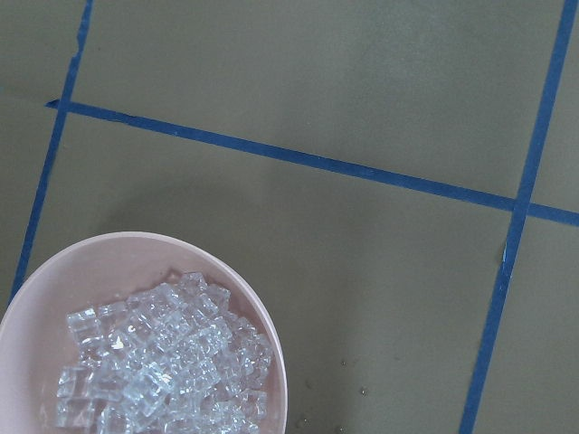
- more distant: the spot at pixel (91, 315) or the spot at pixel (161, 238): spot at pixel (91, 315)
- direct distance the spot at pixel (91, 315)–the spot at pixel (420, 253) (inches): 10.4
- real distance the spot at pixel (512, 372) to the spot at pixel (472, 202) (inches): 5.3
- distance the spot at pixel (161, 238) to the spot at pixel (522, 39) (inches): 12.3
